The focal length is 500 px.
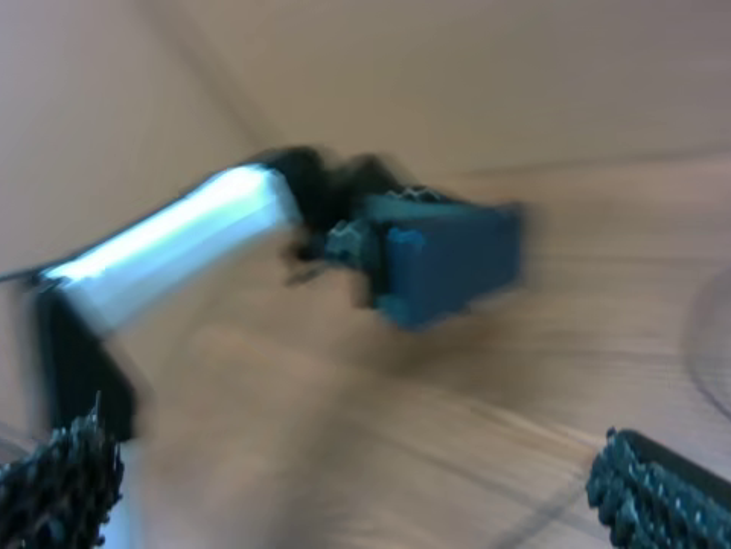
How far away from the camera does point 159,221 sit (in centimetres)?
38.3

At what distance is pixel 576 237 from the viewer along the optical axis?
2.067 feet

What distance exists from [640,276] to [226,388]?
653 mm

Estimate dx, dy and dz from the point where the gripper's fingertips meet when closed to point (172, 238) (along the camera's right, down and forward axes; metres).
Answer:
(-0.147, -0.062, 0.282)

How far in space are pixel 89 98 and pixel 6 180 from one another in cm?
20.0

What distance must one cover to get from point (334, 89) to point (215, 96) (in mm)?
318

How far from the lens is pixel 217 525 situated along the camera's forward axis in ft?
2.163

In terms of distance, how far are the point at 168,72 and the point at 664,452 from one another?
3.538 ft

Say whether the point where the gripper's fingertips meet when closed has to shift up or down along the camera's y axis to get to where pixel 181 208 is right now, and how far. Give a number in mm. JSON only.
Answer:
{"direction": "up", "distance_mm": 87}

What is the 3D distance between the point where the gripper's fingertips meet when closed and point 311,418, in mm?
619

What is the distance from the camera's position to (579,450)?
1.508 feet

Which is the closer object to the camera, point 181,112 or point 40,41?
point 40,41

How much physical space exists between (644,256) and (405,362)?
1.025ft

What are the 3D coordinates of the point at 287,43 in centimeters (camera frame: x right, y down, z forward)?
(-13.5, -39.8, 84.8)

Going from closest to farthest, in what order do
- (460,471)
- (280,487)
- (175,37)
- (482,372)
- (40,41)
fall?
(460,471)
(482,372)
(280,487)
(40,41)
(175,37)

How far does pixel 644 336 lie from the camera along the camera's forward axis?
494mm

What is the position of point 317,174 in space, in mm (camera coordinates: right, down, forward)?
(-43, -89, 440)

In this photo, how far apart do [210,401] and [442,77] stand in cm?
64.4

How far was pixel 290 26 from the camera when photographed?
31.90 inches

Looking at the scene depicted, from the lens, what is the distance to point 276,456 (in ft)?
2.223

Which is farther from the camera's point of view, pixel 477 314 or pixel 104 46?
pixel 104 46

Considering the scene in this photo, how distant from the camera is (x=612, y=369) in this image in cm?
49.1

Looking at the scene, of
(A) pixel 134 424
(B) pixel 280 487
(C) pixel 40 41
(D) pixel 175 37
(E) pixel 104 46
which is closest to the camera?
(A) pixel 134 424

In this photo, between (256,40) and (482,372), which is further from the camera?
(256,40)

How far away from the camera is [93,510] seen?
0.086m

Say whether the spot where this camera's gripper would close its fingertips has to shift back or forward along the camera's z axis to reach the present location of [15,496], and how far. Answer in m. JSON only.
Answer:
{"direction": "back", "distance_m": 0.027}

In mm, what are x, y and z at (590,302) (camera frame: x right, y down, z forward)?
(254, 32, 555)
